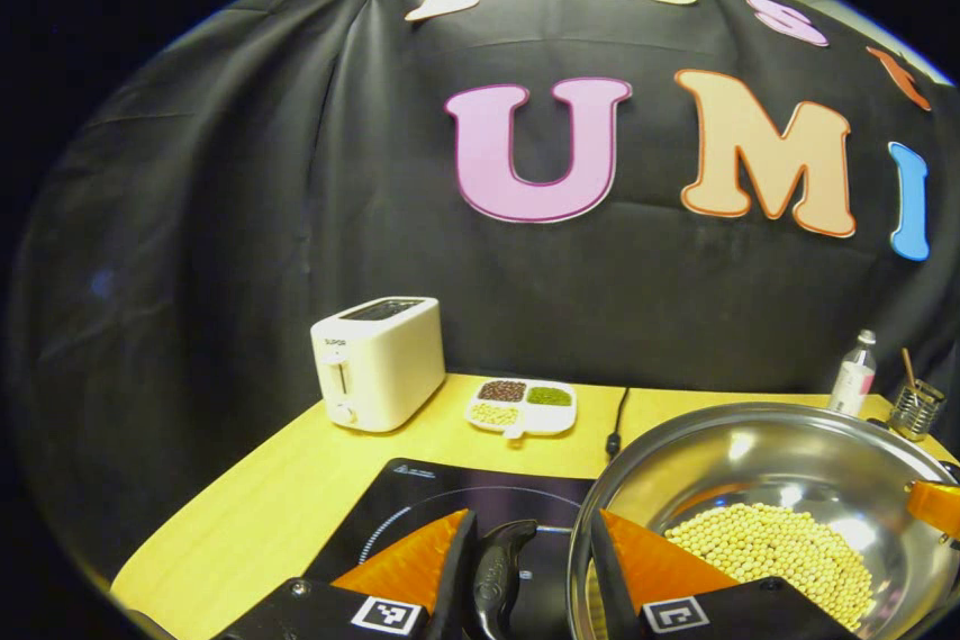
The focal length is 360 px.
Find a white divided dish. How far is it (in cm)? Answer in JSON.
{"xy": [523, 405], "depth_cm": 49.4}
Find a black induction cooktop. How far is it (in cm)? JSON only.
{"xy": [444, 506], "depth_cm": 25.9}
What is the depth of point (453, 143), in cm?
48.9
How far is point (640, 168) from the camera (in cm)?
44.5
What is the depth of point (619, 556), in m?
0.093
